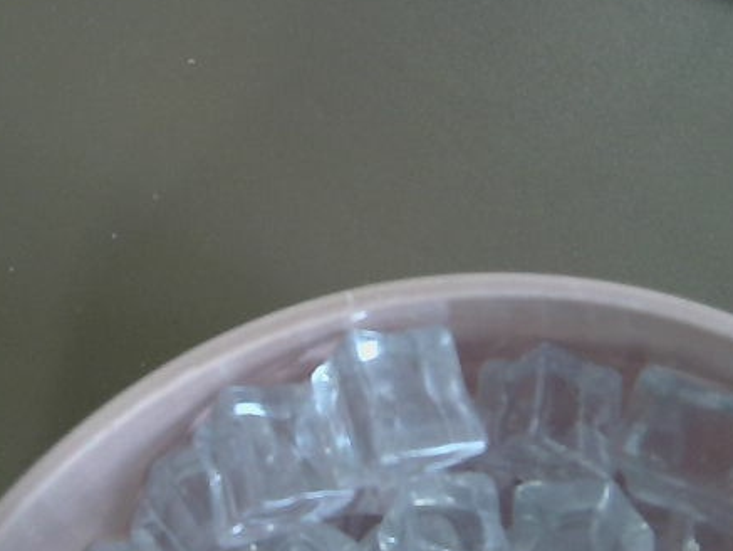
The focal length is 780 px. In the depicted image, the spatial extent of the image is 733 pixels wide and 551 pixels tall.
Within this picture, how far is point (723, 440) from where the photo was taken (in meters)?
0.147

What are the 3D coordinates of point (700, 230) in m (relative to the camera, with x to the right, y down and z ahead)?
(0.094, -0.013, 0.227)

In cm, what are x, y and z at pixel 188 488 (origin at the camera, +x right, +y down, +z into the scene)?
(-3.4, 4.0, 14.7)

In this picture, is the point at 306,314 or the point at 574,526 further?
the point at 574,526

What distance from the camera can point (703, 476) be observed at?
149mm

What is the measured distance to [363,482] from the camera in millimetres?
151

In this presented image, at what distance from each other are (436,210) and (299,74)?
0.181ft

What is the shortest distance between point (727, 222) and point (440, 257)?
0.268 feet

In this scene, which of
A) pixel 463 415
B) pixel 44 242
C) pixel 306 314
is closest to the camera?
pixel 306 314

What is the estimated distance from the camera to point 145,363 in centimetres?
21.0

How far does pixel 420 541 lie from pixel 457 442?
0.070 ft

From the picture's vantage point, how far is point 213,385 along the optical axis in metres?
0.130

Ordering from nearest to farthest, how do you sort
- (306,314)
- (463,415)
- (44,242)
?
1. (306,314)
2. (463,415)
3. (44,242)

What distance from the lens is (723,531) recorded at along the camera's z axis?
0.151 metres

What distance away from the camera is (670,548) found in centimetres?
15.4

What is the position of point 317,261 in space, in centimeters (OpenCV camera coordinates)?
(-1.4, -0.4, 21.6)

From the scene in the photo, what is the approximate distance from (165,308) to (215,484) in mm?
76

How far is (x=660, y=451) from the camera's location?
0.150 m

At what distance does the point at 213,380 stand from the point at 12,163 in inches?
4.73

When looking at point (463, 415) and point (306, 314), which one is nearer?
point (306, 314)

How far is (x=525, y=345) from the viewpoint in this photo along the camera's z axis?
14.7cm

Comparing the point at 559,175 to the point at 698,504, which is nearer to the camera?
the point at 698,504

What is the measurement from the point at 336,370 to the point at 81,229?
103 mm
